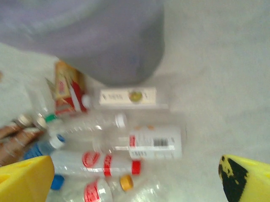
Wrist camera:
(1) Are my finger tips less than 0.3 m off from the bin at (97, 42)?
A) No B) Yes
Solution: B) Yes
